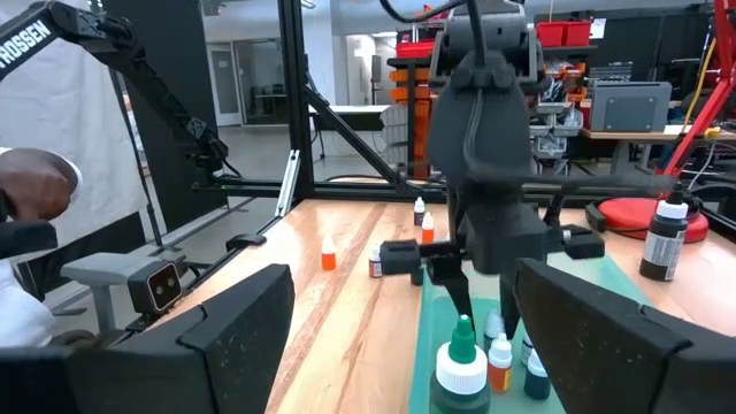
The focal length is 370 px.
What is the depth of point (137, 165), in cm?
230.4
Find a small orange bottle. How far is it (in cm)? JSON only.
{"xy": [328, 245], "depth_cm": 50.0}
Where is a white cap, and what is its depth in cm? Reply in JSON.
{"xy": [461, 377], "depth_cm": 20.4}
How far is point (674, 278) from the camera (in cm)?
45.0
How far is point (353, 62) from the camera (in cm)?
433.9
